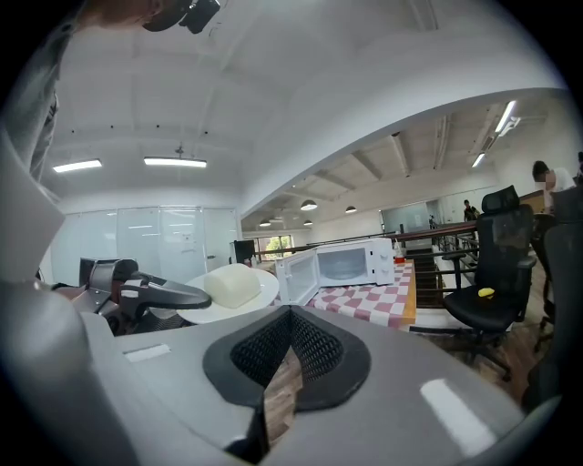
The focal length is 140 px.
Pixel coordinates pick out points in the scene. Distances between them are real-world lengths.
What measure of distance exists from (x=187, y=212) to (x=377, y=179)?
6556mm

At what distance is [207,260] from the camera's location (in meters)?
3.21

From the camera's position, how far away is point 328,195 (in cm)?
579.8

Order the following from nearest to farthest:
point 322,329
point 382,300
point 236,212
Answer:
point 322,329 < point 382,300 < point 236,212

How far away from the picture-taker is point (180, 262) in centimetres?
280.3

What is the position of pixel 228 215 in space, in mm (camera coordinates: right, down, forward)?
(-1788, -540, 3654)

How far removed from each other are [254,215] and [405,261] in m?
5.28

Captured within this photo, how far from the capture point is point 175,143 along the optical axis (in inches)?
86.75

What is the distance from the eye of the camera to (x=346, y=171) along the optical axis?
4520mm

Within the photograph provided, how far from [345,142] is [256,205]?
7.947ft

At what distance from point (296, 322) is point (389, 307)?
0.56 m

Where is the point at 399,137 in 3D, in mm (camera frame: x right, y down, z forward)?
(2825, -2542, 2625)

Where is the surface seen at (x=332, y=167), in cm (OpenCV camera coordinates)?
(132.9, -223.5, 419.8)

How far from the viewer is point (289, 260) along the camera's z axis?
567mm

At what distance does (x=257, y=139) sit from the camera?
3026 millimetres

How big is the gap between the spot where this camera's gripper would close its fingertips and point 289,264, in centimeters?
45.8

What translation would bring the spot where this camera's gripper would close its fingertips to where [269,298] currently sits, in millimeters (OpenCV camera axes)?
(-25, 37, 76)

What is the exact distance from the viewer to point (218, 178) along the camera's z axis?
352.2 centimetres

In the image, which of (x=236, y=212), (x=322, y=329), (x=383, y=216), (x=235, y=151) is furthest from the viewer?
(x=383, y=216)

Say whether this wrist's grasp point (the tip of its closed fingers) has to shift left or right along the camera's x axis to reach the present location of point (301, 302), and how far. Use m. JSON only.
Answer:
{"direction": "right", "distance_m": 0.054}

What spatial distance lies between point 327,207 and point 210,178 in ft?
15.82

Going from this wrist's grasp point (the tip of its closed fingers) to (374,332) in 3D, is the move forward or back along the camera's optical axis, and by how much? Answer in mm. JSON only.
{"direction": "back", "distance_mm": 43}

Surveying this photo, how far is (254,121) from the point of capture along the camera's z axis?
2.42m

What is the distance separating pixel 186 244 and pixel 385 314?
3905 mm

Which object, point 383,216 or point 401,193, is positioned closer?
point 401,193

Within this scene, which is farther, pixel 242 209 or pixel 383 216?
pixel 383 216

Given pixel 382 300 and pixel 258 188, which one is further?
pixel 258 188
